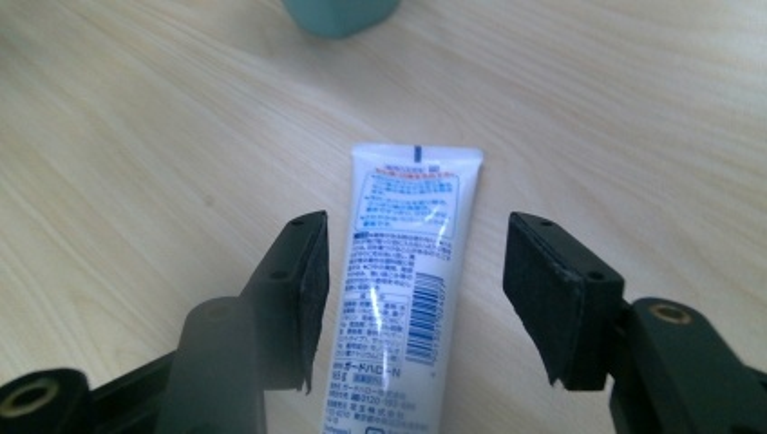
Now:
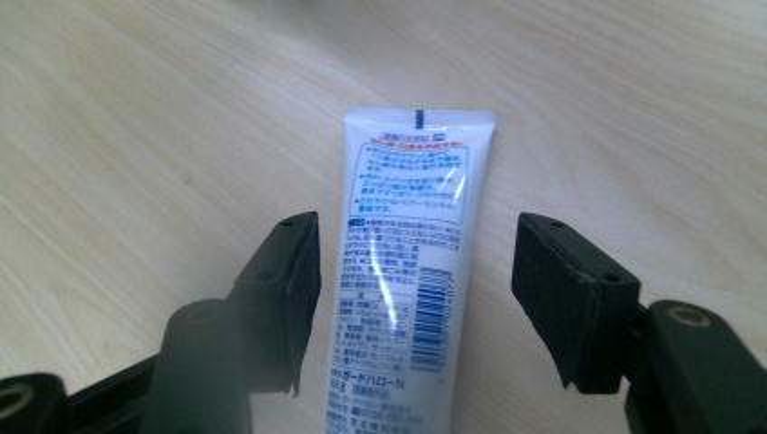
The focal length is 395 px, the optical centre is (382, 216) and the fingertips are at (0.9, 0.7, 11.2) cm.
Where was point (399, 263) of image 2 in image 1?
[397, 268]
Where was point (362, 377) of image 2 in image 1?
[362, 366]
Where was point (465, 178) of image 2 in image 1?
[456, 201]
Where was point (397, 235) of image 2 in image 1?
[396, 246]
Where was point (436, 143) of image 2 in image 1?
[431, 173]
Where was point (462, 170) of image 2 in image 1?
[453, 195]
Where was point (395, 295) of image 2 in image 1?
[393, 296]
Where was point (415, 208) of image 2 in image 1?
[412, 224]
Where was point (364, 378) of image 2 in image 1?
[363, 368]
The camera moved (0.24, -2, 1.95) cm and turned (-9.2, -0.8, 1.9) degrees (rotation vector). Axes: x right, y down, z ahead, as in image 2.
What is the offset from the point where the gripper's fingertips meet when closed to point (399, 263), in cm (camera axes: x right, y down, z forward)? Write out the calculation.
In image 1: (397, 268)
Lens distortion: small
Without the rotation = (397, 268) rotated by (9.2, 0.8, -1.9) degrees = (403, 204)
Parallax in y = 204 − 263 = -59 px
Pixels from centre = 204 − 216 = -12 px
Depth = (focal length × move down − pixels from centre × move ahead) / parallax = (395 × (-2) − (-12) × 1.95) / (-59) = (-790 − (-23.4)) / (-59) = -766.6 / (-59) = 13.0 cm
Right of the camera = (x − centre x) × depth / focal length = (399 − 382) × 13.0 / 395 = 0.6 cm
Down from the camera = (y − centre y) × depth / focal length = (263 − 216) × 13.0 / 395 = 1.5 cm
Offset = (right, down, depth) − fingertips = (0.6, 1.5, 13.0) − (0.9, 0.7, 11.2) = (-0.3, 0.8, 1.8) cm
Between the fingers? maybe
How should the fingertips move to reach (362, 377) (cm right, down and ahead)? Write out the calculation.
In image 1: (362, 366)
Lens distortion: small
Without the rotation = (362, 366) rotated by (9.2, 0.8, -1.9) degrees = (372, 297)
Parallax in y = 297 − 377 = -80 px
Pixels from centre = 297 − 216 = 81 px
Depth = (focal length × move down − pixels from centre × move ahead) / parallax = (395 × (-2) − 81 × 1.95) / (-80) = (-790 − 157.95) / (-80) = -947.95 / (-80) = 11.8 cm
Right of the camera = (x − centre x) × depth / focal length = (362 − 382) × 11.8 / 395 = -0.6 cm
Down from the camera = (y − centre y) × depth / focal length = (377 − 216) × 11.8 / 395 = 4.8 cm
Offset = (right, down, depth) − fingertips = (-0.6, 4.8, 11.8) − (0.9, 0.7, 11.2) = (-1.5, 4.1, 0.6) cm
Between the fingers? no
